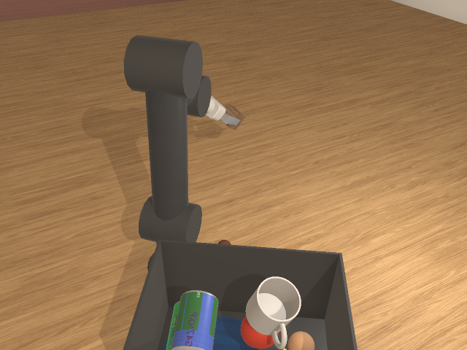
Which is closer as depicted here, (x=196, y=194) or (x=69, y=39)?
(x=196, y=194)

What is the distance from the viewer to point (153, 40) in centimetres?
77.9

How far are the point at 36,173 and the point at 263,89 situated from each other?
107.1cm

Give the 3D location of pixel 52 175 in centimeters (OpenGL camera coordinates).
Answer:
(-61.4, -0.1, -143.5)

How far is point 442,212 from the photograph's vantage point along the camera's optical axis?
4.293 feet

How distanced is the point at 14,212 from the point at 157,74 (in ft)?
2.597

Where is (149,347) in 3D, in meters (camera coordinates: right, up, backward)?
(-0.167, -0.346, -0.850)

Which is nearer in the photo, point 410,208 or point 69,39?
point 410,208

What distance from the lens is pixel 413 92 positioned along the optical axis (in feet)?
6.574

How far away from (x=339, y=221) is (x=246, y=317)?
1.814 ft

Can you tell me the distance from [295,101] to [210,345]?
135.9cm

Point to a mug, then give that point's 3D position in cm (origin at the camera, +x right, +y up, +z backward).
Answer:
(276, 305), at (8.5, -26.1, -84.6)

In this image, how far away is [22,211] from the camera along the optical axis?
1286 millimetres

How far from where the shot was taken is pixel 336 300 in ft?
2.824

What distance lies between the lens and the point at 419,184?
4.664 feet

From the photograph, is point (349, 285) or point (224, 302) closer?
point (224, 302)

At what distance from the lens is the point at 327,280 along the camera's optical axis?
2.985ft

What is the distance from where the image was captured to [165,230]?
3.112 ft
